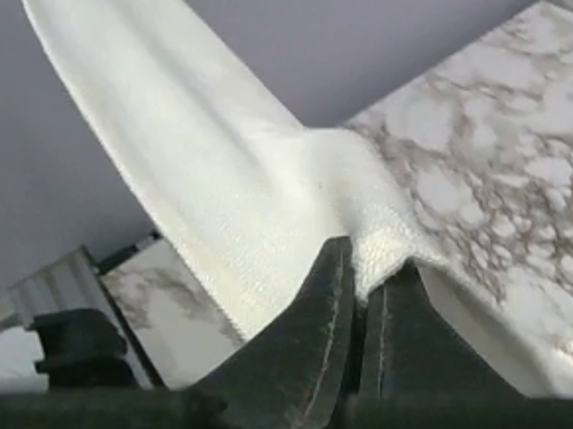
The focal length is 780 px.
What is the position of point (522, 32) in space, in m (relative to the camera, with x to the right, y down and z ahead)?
(0.325, -0.251, 1.019)

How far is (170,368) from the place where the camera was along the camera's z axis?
2.631 feet

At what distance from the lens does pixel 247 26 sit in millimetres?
917

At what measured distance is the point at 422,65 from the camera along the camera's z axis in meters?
1.071

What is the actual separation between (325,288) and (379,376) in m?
0.032

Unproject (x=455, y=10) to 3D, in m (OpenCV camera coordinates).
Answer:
(0.237, -0.286, 1.048)

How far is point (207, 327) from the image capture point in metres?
0.827

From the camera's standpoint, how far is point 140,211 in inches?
38.81

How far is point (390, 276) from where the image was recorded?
119 mm

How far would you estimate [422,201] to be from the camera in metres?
0.853

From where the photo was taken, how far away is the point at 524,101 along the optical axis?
916mm

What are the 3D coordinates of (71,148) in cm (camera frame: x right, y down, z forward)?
(-23.6, -7.5, 90.3)

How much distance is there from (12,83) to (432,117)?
1.559 feet

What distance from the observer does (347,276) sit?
121 millimetres

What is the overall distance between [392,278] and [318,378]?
38 mm
